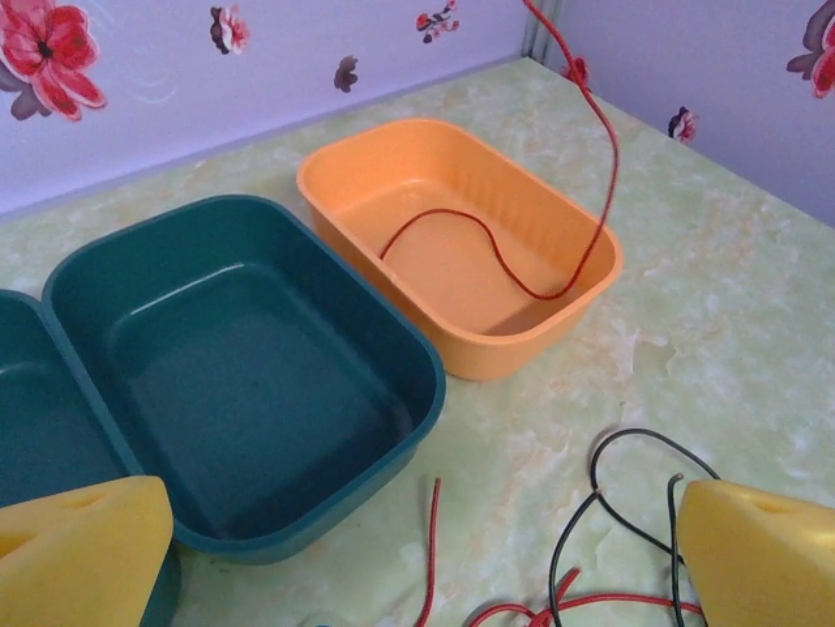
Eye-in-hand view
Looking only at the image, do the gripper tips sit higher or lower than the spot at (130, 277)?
lower
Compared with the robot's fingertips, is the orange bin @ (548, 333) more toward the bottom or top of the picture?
top
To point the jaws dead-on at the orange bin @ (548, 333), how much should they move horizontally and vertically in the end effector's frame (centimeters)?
right: 7.8 centimeters / down: 9.9 centimeters
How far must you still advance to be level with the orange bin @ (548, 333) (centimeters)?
21.3 centimeters
